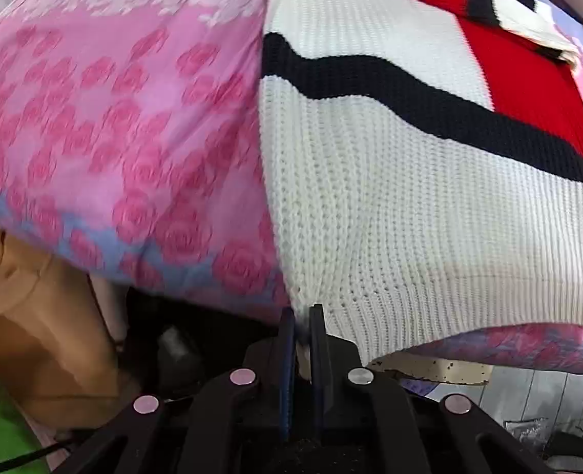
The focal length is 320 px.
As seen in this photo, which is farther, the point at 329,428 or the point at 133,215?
the point at 133,215

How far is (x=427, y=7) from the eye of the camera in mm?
244

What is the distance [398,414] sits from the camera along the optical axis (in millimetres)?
61

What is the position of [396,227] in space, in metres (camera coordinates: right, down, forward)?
(0.054, -0.005, 0.155)

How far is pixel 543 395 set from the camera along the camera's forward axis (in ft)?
2.564

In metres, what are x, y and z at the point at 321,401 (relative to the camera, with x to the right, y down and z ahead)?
(0.007, 0.041, 0.071)

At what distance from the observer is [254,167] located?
200 mm

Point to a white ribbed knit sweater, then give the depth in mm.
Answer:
[432,209], 162 mm

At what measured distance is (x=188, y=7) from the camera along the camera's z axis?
0.756ft

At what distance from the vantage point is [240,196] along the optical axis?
0.639 ft

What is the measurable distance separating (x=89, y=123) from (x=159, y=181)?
8.6 cm

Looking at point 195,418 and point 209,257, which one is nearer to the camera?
point 195,418

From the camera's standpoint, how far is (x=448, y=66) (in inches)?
8.56

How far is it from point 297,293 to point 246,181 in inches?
3.98

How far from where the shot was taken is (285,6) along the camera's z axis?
0.202m

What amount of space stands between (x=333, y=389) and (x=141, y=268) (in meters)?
0.163

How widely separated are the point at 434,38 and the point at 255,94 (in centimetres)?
17.8
